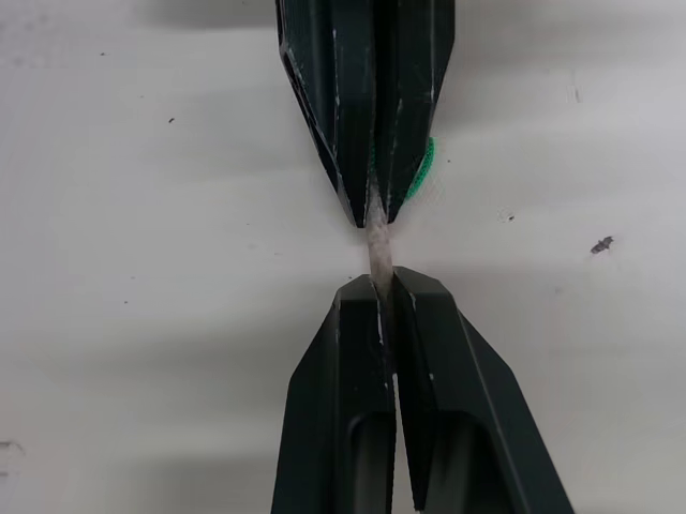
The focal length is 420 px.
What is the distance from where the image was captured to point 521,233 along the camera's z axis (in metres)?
0.114

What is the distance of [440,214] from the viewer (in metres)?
0.113

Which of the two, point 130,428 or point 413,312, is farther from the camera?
point 130,428

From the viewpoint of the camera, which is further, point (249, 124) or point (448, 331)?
point (249, 124)

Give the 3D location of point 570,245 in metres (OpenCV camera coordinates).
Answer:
(0.063, -0.002, 0.115)

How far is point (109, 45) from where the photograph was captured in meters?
0.124

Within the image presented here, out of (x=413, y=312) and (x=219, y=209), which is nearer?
(x=413, y=312)

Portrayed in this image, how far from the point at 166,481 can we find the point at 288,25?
0.102m

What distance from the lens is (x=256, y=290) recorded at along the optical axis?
0.107 m

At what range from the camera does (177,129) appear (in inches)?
4.59

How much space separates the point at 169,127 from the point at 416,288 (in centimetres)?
8.3

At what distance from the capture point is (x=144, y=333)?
0.341ft

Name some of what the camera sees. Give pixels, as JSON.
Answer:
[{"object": "green lace", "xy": [421, 178]}]

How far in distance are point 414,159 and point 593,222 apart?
0.064 metres

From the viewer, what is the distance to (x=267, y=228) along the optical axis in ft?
0.364

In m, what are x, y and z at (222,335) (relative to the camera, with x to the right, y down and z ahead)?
(-0.030, 0.021, 0.104)

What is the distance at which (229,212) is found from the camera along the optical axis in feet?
0.366

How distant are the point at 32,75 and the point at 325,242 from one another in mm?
99
